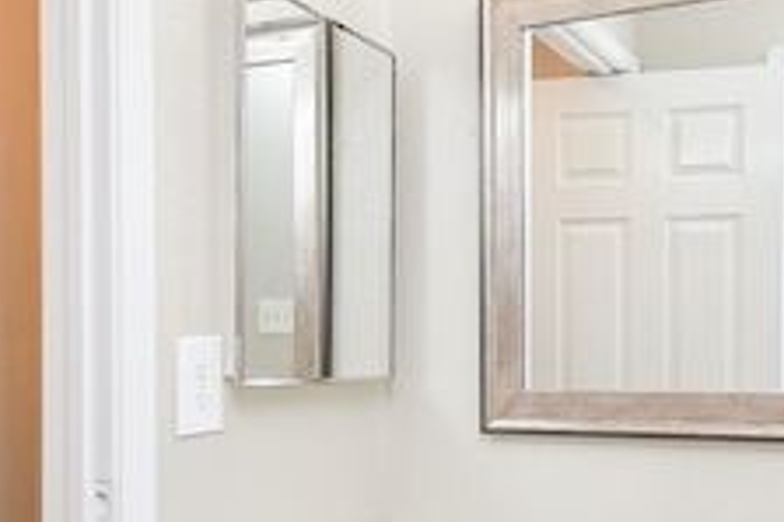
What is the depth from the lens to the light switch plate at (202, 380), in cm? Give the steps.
Edges: (199, 335), (200, 436)
Real size parallel to the image plane ≈ 13.3 cm
Apparent size = √((200 − 199)² + (436 − 335)²) = 101 px
Focal length ≈ 1010 px
Distance = focal length × real size / apparent size = 1010 × 13.3 / 101 = 133.0 cm
